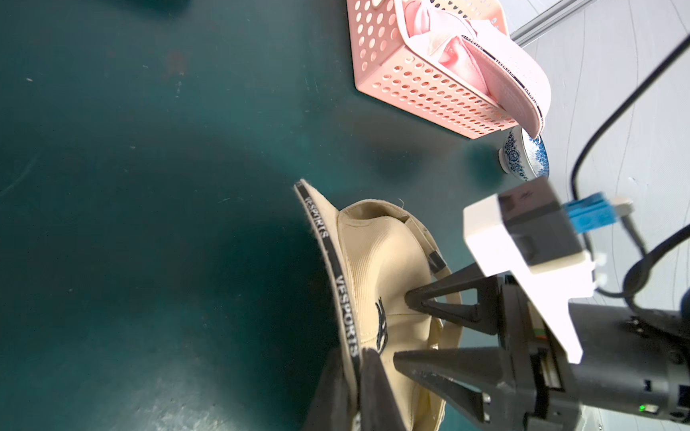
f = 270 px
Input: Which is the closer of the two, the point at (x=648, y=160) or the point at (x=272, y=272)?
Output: The closer one is the point at (x=272, y=272).
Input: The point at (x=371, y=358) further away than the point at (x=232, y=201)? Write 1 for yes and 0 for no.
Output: 0
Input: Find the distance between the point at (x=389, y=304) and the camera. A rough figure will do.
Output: I'd estimate 20cm.
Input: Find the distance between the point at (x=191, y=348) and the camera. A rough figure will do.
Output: The depth is 17cm.
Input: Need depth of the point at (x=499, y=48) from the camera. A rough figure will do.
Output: Estimated at 38cm.
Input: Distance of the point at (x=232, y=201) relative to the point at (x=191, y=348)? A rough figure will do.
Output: 9cm
